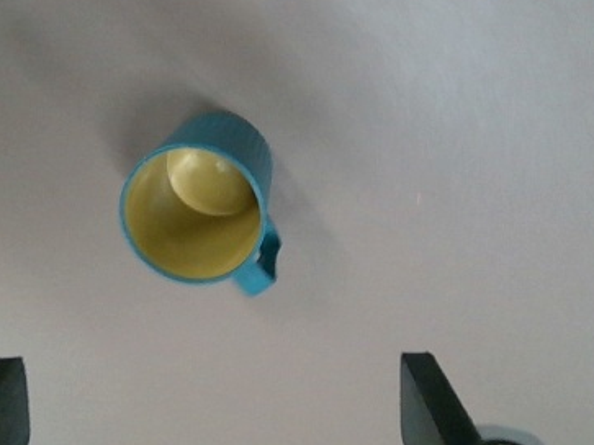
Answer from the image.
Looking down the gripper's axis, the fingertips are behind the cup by 27.4 centimetres.
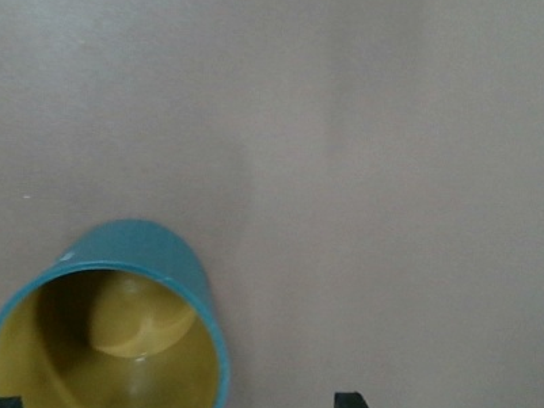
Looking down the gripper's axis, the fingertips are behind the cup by 10.2 centimetres.
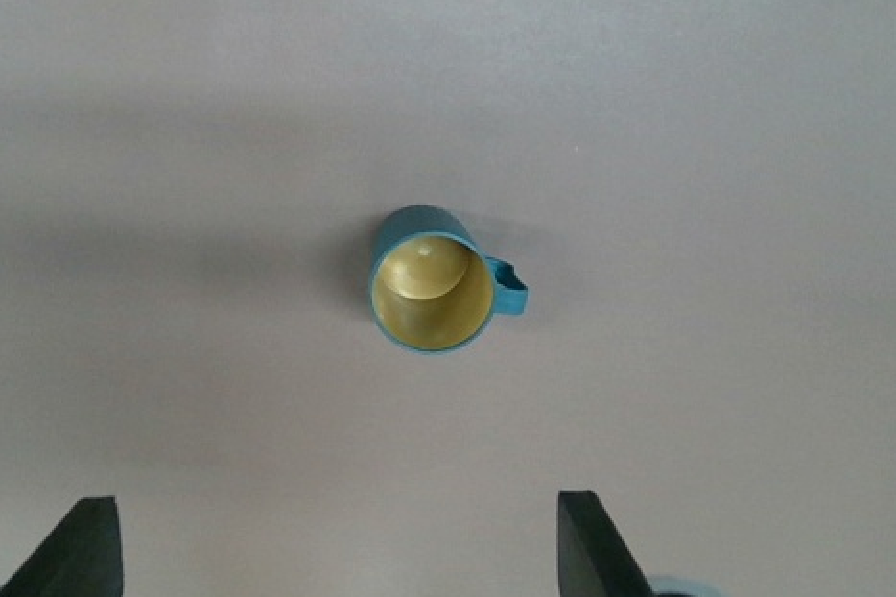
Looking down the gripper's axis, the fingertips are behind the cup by 39.7 centimetres.
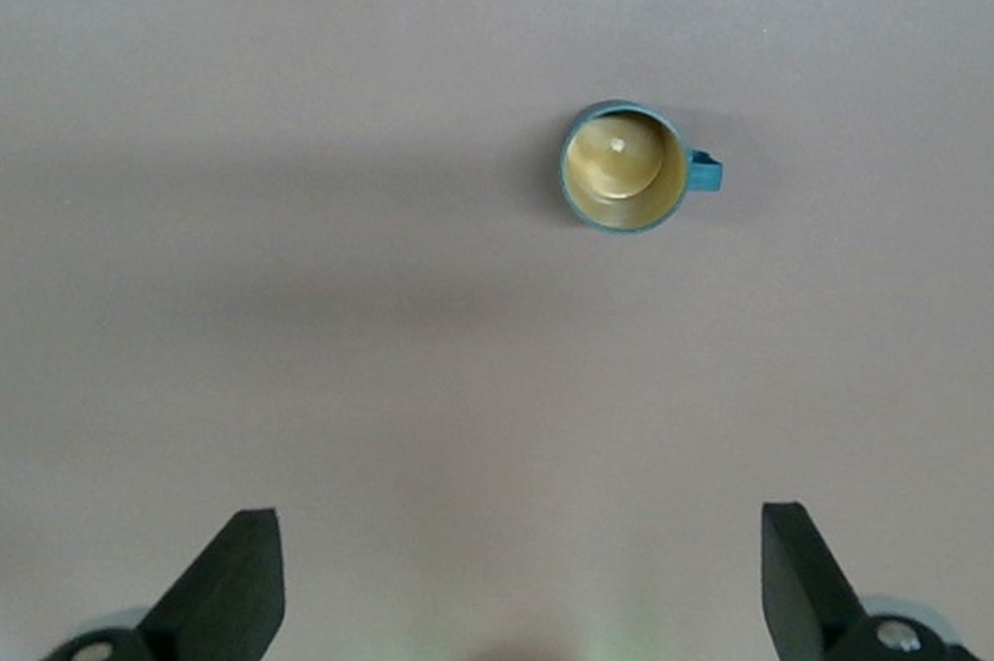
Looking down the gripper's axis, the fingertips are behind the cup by 44.3 centimetres.
